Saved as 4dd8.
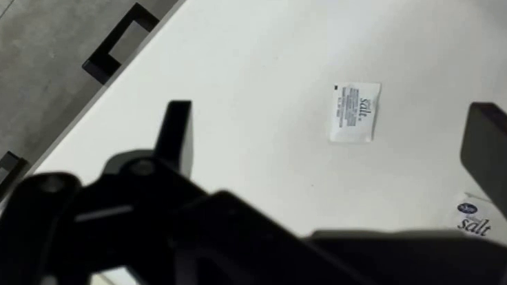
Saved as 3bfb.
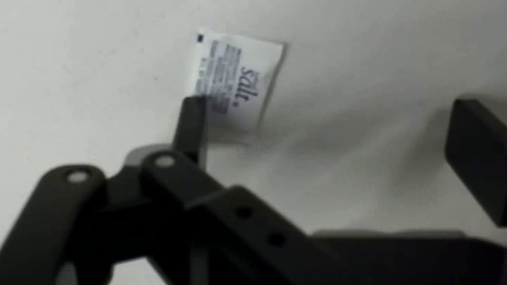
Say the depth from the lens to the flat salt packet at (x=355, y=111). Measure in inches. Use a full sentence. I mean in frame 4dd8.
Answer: Looking through the camera, the flat salt packet at (x=355, y=111) is about 11 inches away.
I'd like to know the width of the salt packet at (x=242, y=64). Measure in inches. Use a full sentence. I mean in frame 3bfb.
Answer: The span of the salt packet at (x=242, y=64) from edge to edge is 1 inch.
